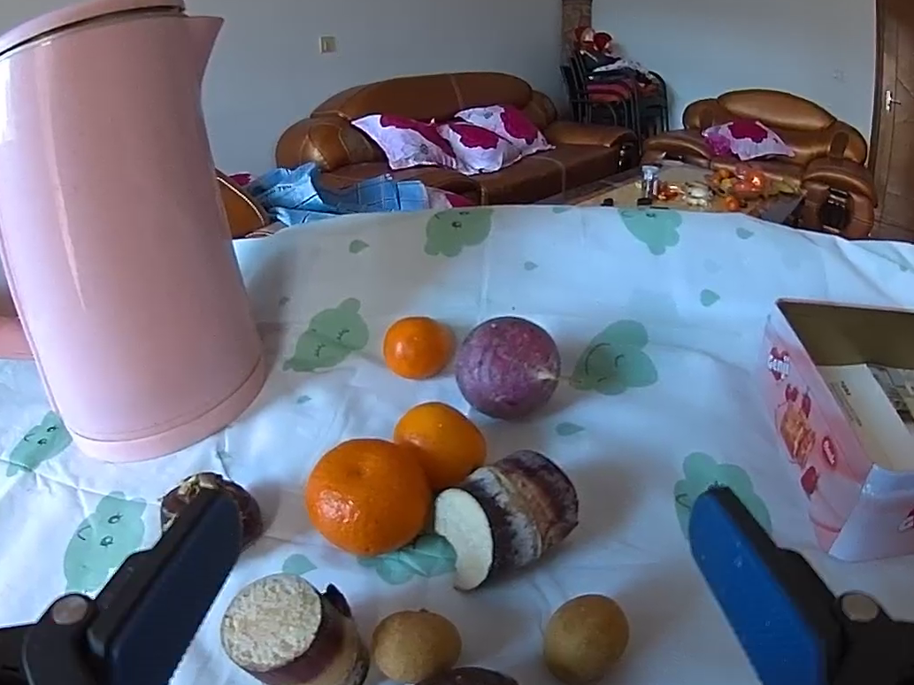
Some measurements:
Could you estimate the x, y, z coordinates of the tall pink kettle relative to the camera? I'd like them in mm, and the axes are x right, y down, z forward.
-172, -101, 185

